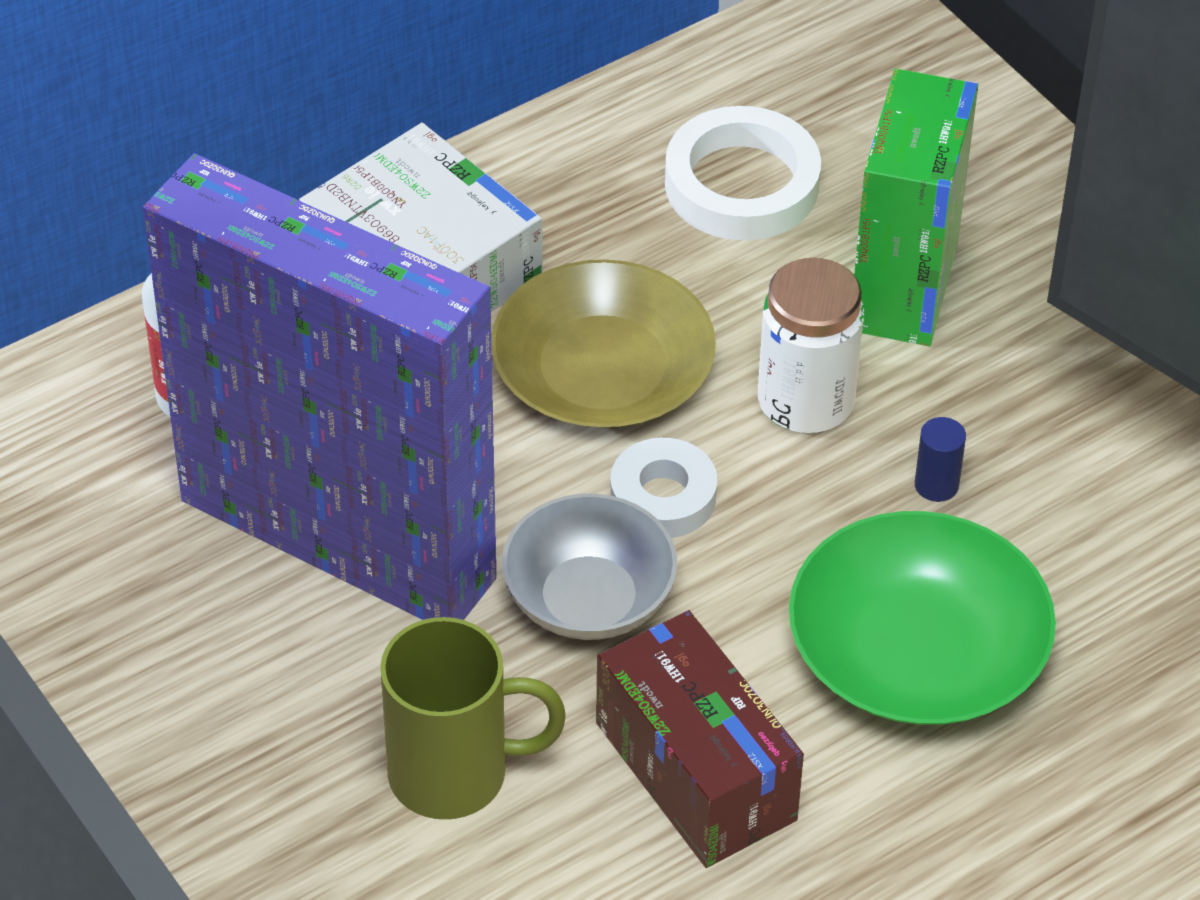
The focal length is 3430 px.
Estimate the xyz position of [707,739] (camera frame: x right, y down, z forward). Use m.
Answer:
(0.064, 0.171, 2.028)

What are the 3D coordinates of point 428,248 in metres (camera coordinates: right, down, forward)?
(-0.115, -0.135, 2.298)

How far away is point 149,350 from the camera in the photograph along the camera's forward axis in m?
2.251

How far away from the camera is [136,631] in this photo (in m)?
2.165

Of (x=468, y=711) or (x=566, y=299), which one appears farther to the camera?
(x=566, y=299)

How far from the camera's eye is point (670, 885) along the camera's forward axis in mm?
2047

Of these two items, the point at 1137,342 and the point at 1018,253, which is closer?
the point at 1137,342

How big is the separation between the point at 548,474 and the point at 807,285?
0.211 meters

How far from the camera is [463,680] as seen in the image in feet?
6.827

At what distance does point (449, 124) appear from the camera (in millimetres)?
2771

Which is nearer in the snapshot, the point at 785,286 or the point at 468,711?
the point at 468,711

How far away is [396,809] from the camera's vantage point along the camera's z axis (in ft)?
6.826

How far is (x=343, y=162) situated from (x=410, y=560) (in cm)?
66.9

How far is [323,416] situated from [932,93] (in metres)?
0.482

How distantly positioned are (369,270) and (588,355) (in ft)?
1.147

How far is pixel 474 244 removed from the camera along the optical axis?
7.547ft

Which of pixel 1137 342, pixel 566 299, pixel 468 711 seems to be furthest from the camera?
pixel 566 299

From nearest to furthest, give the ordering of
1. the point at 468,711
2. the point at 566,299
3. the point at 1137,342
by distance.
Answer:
the point at 468,711 < the point at 1137,342 < the point at 566,299

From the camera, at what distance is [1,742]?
1652mm

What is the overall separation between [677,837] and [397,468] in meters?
0.280

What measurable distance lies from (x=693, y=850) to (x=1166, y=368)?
42.7 centimetres

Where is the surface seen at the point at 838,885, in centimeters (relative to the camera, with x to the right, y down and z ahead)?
(14.3, 26.0, 204.8)

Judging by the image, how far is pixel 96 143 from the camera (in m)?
2.543
